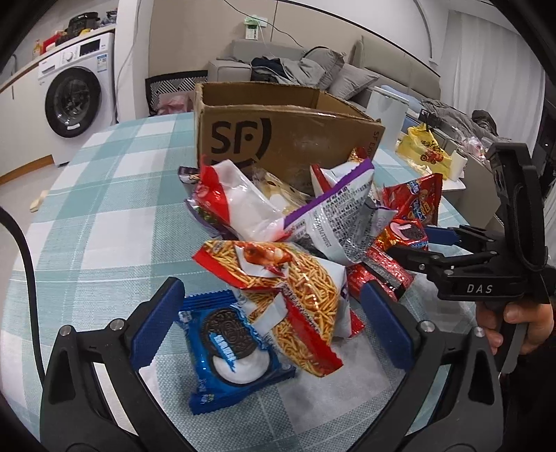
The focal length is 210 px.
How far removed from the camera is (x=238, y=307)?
14.6 centimetres

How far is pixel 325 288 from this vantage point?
0.384 feet

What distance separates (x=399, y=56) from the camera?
2082mm

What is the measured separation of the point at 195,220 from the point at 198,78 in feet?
7.605

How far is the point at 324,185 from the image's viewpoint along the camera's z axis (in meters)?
0.235

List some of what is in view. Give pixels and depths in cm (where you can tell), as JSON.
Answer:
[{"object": "sofa", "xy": [230, 71], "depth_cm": 120.9}, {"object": "red noodle-snack bag", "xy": [295, 288], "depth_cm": 11.5}, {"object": "cloth", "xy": [111, 194], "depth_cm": 25.7}, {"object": "open SF cardboard box", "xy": [285, 138], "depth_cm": 23.2}, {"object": "washing machine", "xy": [76, 101]}, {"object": "blue Oreo pack", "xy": [229, 344], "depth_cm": 12.3}]

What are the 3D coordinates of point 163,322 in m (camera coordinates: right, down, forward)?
(-0.050, 0.048, 0.080)

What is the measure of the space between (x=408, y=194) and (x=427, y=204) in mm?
42

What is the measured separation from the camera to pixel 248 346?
0.124 m

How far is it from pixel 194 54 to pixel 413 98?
2.888 meters

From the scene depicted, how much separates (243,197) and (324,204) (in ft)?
0.197

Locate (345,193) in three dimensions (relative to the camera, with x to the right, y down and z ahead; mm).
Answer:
(52, -17, 146)

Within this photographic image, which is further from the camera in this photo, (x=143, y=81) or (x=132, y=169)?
(x=143, y=81)

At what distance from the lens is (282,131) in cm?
22.4

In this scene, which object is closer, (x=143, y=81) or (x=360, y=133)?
(x=360, y=133)

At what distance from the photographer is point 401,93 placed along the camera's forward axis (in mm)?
2130

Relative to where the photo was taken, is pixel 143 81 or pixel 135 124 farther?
pixel 143 81

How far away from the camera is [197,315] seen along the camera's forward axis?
13.7 centimetres
